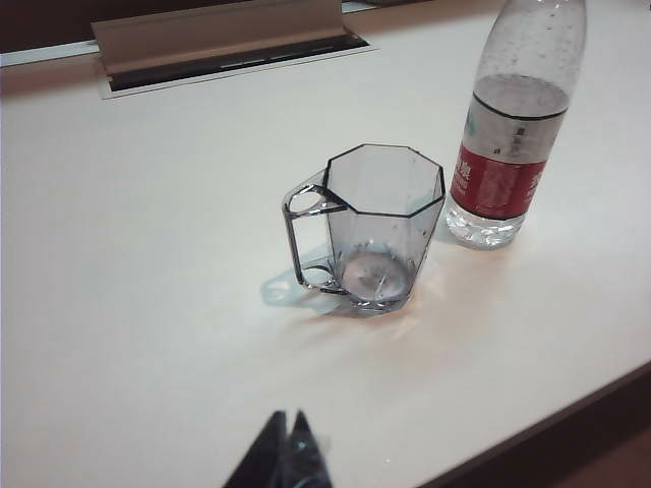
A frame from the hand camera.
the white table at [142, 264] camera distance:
381 mm
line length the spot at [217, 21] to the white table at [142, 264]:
444 mm
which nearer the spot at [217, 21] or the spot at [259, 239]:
the spot at [259, 239]
